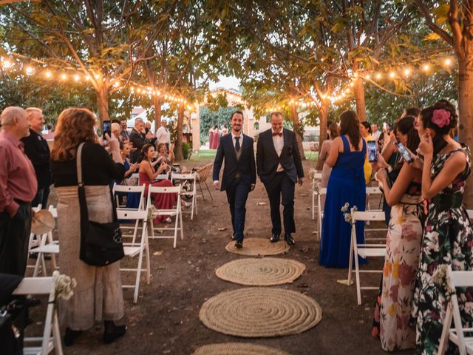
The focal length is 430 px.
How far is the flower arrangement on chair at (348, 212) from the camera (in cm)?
521.9
